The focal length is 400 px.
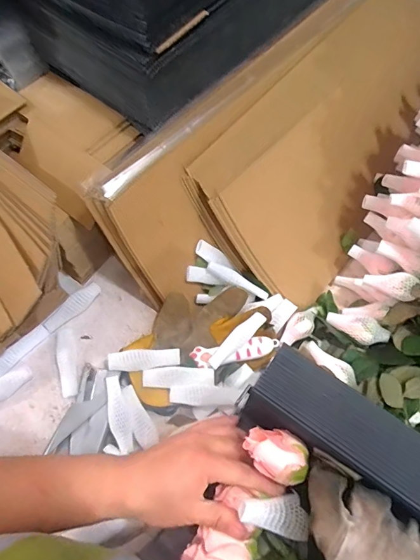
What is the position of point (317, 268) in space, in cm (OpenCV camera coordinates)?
(16.0, -1.7, 59.5)

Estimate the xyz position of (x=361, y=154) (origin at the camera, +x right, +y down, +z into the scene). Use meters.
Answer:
(0.242, -0.200, 0.638)

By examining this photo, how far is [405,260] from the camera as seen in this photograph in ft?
1.645

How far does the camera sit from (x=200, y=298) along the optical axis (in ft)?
1.841

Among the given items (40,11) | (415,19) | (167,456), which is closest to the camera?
(167,456)

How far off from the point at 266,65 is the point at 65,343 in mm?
473

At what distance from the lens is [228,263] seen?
1.894 ft

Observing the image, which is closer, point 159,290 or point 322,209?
point 159,290

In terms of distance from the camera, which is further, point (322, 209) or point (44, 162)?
point (322, 209)

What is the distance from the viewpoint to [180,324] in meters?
0.541

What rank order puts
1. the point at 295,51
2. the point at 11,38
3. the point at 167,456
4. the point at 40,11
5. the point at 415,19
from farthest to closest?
the point at 415,19 → the point at 295,51 → the point at 11,38 → the point at 40,11 → the point at 167,456

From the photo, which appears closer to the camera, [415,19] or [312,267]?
[312,267]

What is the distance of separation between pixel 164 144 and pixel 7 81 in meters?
0.255

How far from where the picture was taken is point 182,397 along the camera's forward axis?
0.497 metres

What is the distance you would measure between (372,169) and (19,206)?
52.9 centimetres

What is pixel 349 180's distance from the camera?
2.045 ft

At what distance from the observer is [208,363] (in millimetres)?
513

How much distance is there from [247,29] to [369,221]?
30.4cm

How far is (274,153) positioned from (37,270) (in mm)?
338

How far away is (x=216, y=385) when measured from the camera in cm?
51.2

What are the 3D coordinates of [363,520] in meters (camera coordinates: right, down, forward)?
(0.110, 0.173, 0.288)

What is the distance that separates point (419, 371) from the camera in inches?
18.95

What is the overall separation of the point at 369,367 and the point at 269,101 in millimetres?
380
